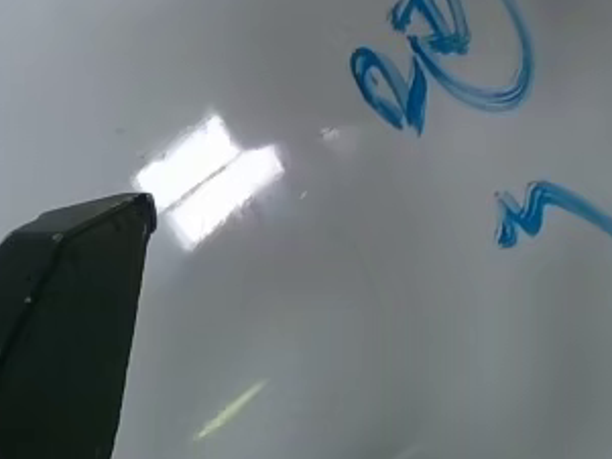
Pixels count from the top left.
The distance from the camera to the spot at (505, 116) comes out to 7.4 in.
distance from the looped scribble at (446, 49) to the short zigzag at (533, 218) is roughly 1.8 in
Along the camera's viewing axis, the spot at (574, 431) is 6.9 in out.
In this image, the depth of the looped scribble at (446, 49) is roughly 7.4 in.
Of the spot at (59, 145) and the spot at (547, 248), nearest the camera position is the spot at (59, 145).
